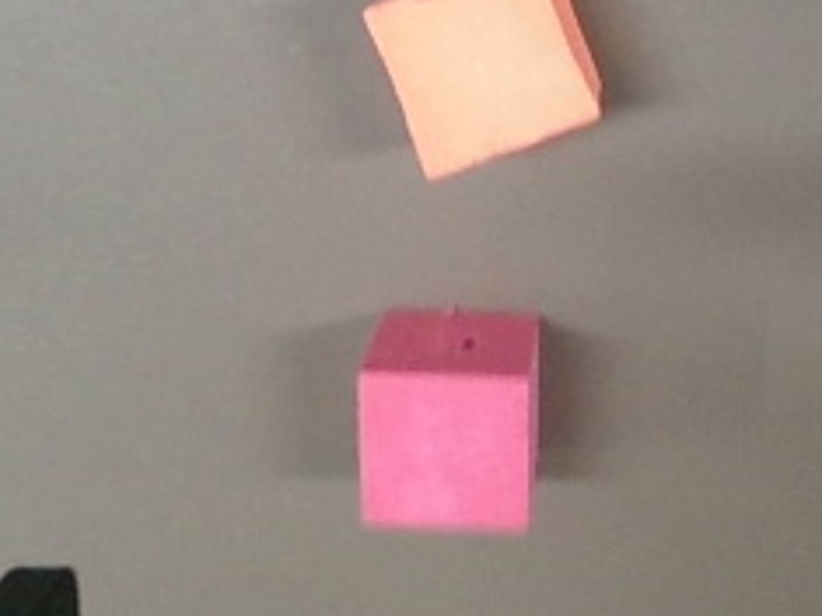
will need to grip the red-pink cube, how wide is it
about 63 mm
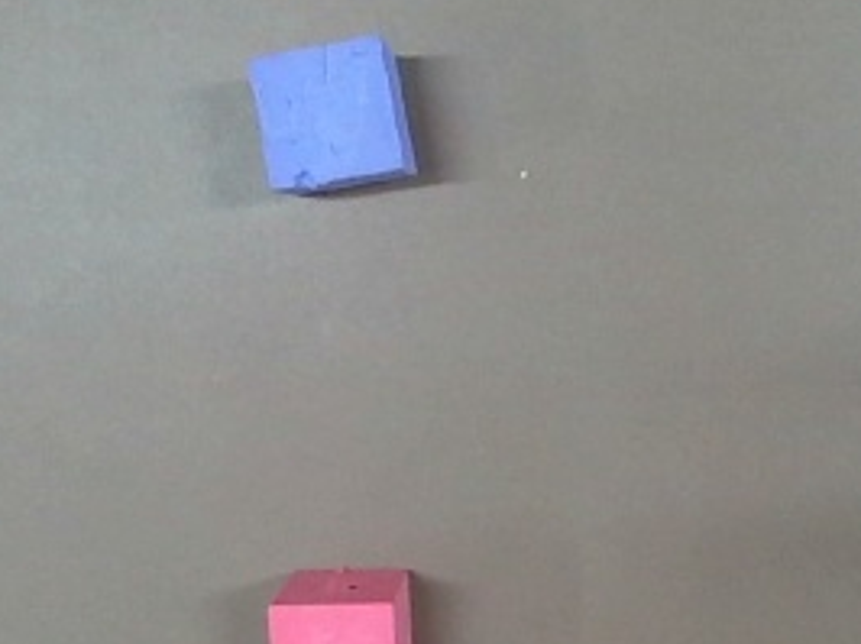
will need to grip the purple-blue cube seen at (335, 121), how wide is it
about 63 mm
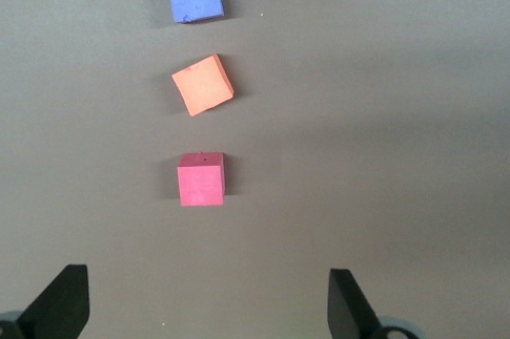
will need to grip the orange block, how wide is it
about 65 mm
